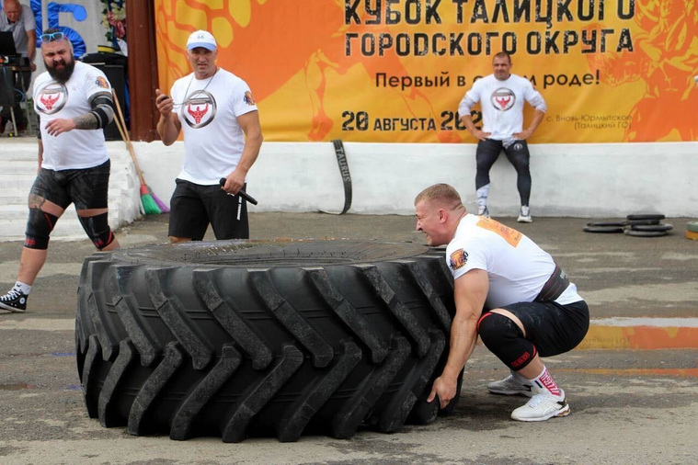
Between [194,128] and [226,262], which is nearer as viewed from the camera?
[226,262]

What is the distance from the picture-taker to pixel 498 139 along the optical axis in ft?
39.8

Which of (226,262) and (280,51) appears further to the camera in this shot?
(280,51)

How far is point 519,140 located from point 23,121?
23.0 feet

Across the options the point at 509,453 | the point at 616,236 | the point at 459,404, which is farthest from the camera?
the point at 616,236

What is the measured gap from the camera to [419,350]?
4297 mm

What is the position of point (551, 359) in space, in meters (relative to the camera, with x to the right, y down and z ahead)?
(1.11, 0.70, 5.85)

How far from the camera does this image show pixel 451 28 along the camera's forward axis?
12.4 m

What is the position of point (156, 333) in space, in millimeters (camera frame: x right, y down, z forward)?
(-749, 393, 4156)

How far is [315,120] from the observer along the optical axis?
1259 cm

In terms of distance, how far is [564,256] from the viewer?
9656mm

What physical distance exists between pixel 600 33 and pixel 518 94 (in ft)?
4.02

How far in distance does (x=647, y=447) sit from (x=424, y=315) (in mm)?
1005

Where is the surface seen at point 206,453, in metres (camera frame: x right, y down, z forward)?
(-0.54, 0.84, 4.07)

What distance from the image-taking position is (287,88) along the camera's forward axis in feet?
41.4

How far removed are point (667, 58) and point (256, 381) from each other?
9418 mm

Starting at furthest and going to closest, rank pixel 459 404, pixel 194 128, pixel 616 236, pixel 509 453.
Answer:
pixel 616 236 → pixel 194 128 → pixel 459 404 → pixel 509 453

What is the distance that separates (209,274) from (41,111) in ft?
12.5

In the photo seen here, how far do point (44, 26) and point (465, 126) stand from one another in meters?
6.63

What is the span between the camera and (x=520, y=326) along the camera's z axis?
453cm

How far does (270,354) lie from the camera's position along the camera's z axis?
13.3 feet

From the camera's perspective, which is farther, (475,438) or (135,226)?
(135,226)

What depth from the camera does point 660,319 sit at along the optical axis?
6.98 meters
